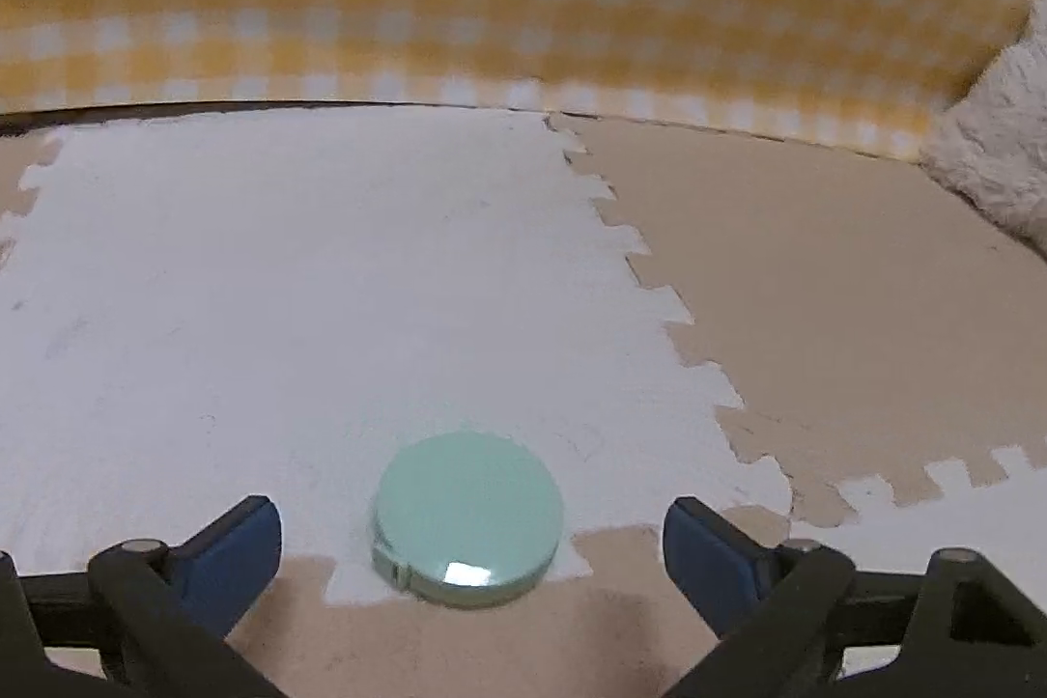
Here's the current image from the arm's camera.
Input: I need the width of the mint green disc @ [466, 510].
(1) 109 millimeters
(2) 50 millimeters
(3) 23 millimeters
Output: 2
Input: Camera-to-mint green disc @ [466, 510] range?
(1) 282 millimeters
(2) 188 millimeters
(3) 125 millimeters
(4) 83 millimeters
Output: 2
